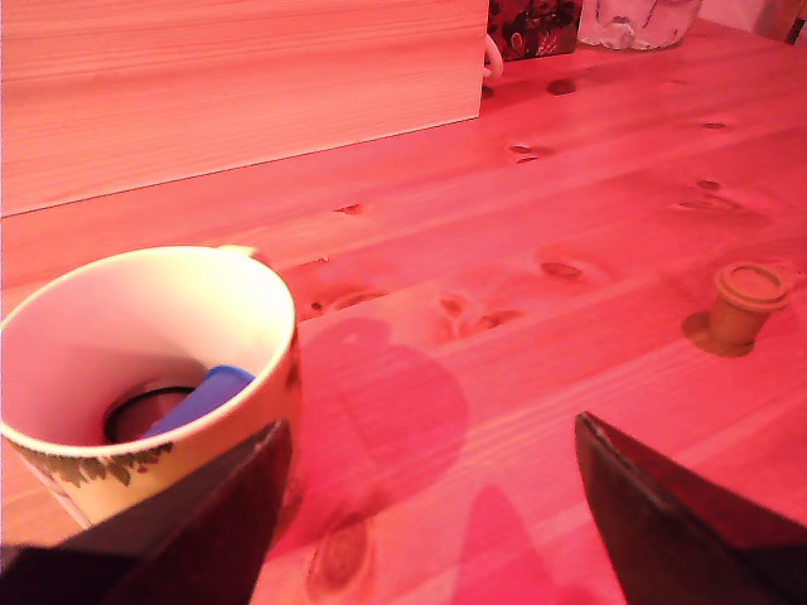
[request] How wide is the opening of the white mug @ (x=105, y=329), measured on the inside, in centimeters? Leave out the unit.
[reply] 8
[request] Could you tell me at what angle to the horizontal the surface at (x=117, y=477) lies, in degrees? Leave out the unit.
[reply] 89
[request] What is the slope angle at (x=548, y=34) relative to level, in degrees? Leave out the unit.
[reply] 87
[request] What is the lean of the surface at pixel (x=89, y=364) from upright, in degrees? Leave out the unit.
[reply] 7
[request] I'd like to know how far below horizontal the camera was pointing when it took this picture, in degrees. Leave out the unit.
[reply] 40
